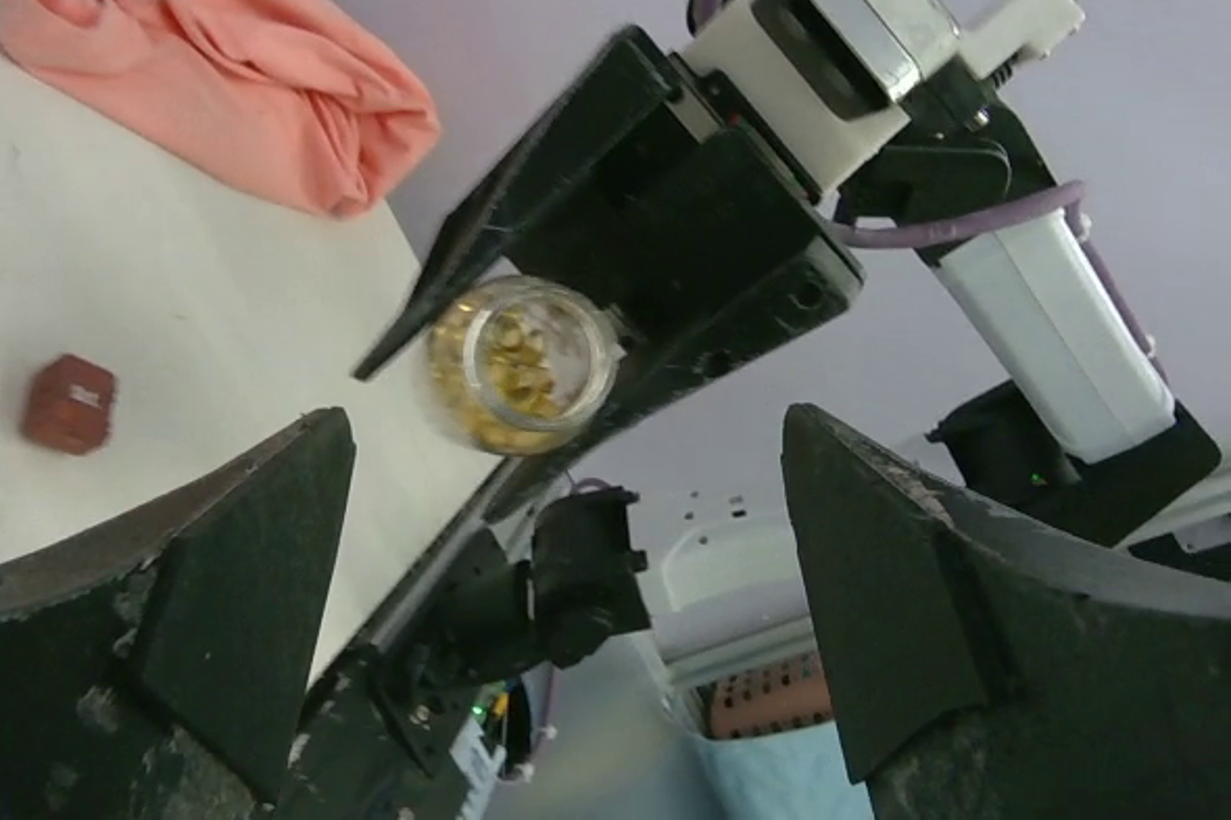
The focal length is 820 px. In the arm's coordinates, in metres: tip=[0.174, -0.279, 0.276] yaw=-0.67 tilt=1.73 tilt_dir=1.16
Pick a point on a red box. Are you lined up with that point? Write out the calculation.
Red box: at (69, 403)
Going straight down, the gripper lands: left of the image
Offset right in the image ≈ -0.010 m, ignoring height (the point only appears right of the landing spot because of the viewpoint)
Offset up in the image ≈ 0.154 m
Image right, in the arm's axes = (cos(yaw), sin(yaw)) = (cos(-0.67), sin(-0.67)) = (0.784, -0.621)
Image up, in the arm's axes = (-sin(yaw), cos(yaw)) = (0.621, 0.784)
Move = offset right * image right + offset up * image up = -0.010 * (0.784, -0.621) + 0.154 * (0.621, 0.784) = (0.088, 0.127) m
Target = tip + move = (0.174, -0.279) + (0.088, 0.127) = (0.262, -0.152) m
Length of the move = sqrt(0.088^2 + 0.127^2) = 0.155 m
Lined up (within 0.02 m)? 0.155 >= 0.02, so no
